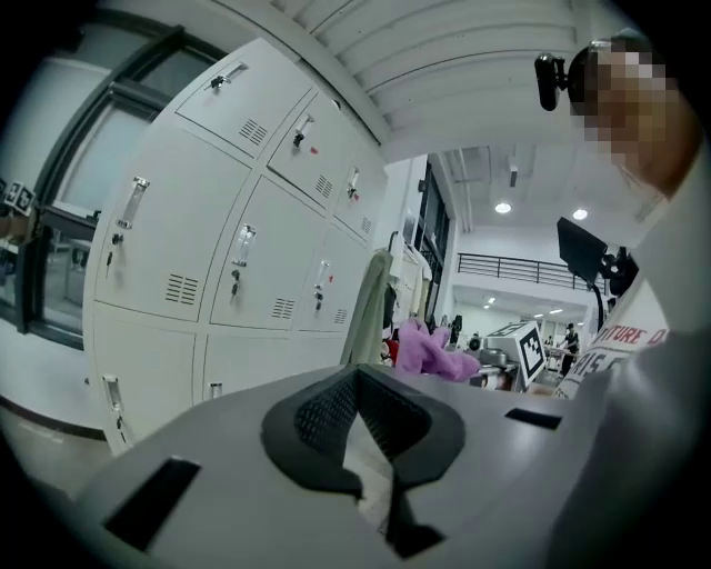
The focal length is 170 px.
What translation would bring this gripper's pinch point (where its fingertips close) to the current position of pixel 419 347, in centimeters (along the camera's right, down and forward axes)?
(5.0, 0.5, 3.4)

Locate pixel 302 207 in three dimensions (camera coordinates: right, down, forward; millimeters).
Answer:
(-175, -254, 512)

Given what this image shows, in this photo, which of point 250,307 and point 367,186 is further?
point 367,186

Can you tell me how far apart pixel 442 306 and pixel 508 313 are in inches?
134.02

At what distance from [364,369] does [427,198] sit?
14.036 feet

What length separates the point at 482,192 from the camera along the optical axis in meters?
4.166

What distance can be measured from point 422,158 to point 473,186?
10.055 ft

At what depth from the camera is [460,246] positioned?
581.4cm

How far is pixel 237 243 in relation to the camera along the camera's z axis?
1.238 ft

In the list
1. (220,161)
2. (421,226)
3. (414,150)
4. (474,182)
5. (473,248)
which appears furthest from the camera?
(473,248)

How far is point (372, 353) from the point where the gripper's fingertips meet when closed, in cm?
123.0

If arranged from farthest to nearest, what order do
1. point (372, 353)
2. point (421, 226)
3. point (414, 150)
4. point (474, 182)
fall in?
point (474, 182)
point (421, 226)
point (414, 150)
point (372, 353)

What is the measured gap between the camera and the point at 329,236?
62.5cm

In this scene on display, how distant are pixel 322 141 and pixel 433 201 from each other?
4812 millimetres

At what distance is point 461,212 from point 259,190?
6594 mm

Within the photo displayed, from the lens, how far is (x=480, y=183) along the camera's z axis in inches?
154.06

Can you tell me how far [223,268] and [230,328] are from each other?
0.538 ft

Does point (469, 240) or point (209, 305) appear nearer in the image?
point (209, 305)

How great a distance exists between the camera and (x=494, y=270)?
498.9 cm

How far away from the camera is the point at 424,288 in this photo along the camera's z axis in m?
1.599

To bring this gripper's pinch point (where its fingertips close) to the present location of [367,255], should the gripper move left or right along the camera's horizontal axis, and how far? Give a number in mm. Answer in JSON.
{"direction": "right", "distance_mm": 49}

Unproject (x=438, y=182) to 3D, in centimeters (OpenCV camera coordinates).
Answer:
(234.0, -289.1, 407.4)

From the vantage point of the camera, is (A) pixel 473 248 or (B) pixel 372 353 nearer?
(B) pixel 372 353

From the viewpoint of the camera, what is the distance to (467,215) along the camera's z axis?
200.56 inches

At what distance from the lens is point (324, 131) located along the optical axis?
1.649 ft

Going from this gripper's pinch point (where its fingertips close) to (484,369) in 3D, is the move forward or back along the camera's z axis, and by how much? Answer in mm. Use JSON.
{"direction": "forward", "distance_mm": 41}

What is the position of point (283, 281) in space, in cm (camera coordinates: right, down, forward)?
(-22.7, -0.8, 50.7)
